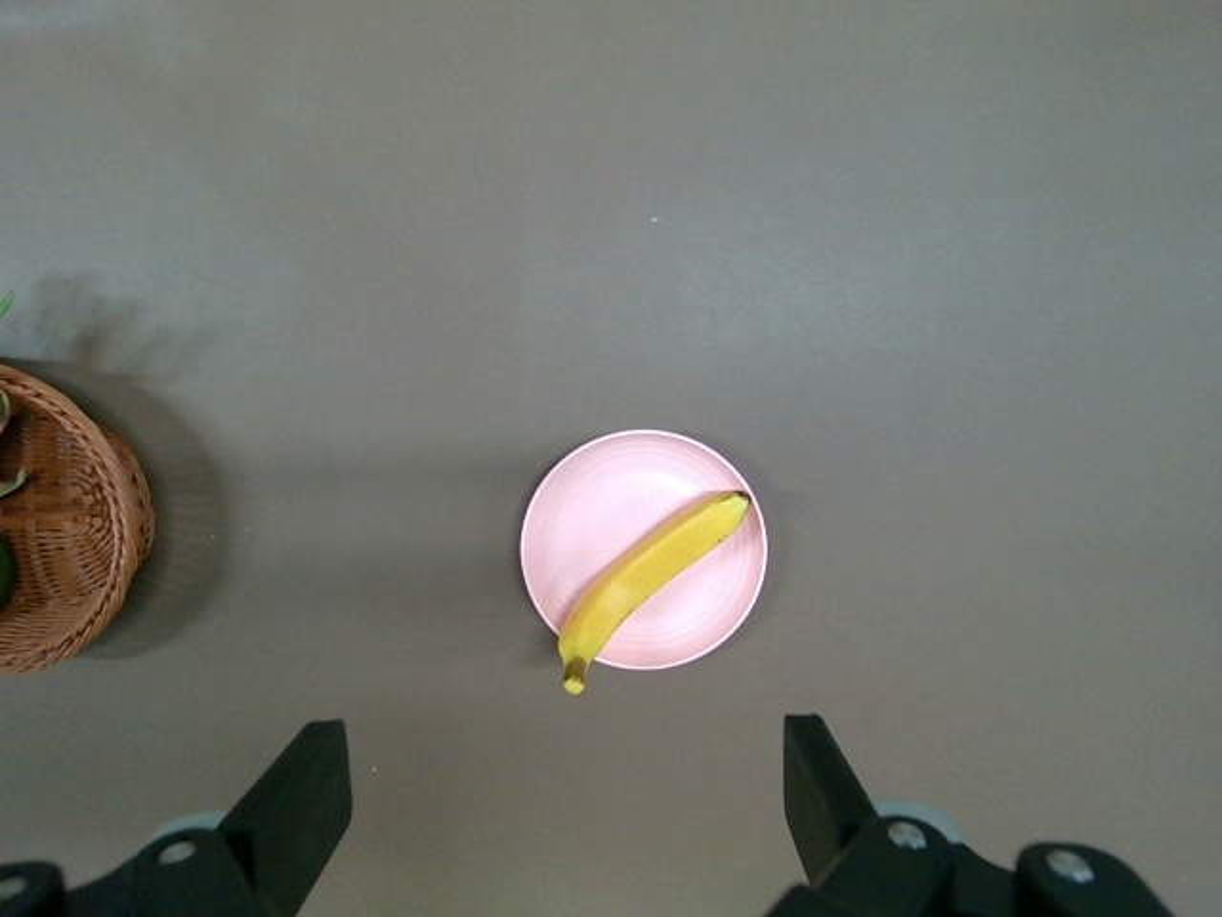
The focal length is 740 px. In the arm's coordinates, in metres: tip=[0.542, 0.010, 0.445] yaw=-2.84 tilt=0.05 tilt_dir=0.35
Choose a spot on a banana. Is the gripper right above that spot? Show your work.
Banana: pixel (711, 520)
Going straight down, the gripper lands at: (625, 471)
Gap right in the picture ≈ 0.066 m
Gap up in the picture ≈ -0.035 m
Picture right, in the arm's axes = (cos(yaw), sin(yaw)) = (cos(-2.84), sin(-2.84)) = (-0.955, -0.297)
Picture up, in the arm's axes = (-sin(yaw), cos(yaw)) = (0.297, -0.955)
Move = gap right × picture right + gap up × picture up = 0.066 × (-0.955, -0.297) + (-0.035) × (0.297, -0.955) = (-0.073, 0.014) m
Target = tip + move = (0.542, 0.010) + (-0.073, 0.014) = (0.469, 0.024) m
Distance to move = √((-0.073)² + 0.014²) = 0.074 m
Lined up (within 0.02 m)? 0.074 ≥ 0.02, so no
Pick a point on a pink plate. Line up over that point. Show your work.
Pink plate: pixel (621, 482)
Going straight down, the gripper lands at: (625, 471)
Gap right in the picture ≈ -0.004 m
Gap up in the picture ≈ -0.009 m
Picture right, in the arm's axes = (cos(yaw), sin(yaw)) = (cos(-2.84), sin(-2.84)) = (-0.955, -0.297)
Picture up, in the arm's axes = (-sin(yaw), cos(yaw)) = (0.297, -0.955)
Move = gap right × picture right + gap up × picture up = -0.004 × (-0.955, -0.297) + (-0.009) × (0.297, -0.955) = (0.001, 0.010) m
Target = tip + move = (0.542, 0.010) + (0.001, 0.010) = (0.543, 0.020) m
Distance to move = √(0.001² + 0.010²) = 0.010 m
Lined up to begin with (within 0.02 m)? 0.010 < 0.02, so yes
